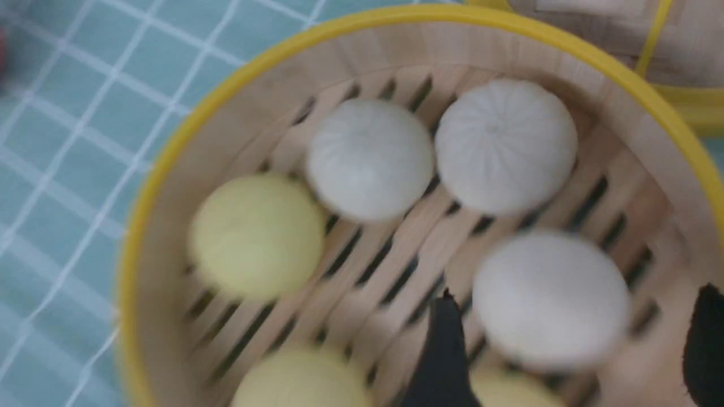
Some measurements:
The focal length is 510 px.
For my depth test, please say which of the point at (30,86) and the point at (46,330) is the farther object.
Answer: point at (30,86)
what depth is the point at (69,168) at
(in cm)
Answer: 31.2
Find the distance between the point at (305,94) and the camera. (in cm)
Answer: 25.7
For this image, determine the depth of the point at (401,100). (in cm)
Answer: 24.3
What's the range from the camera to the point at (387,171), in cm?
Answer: 21.7
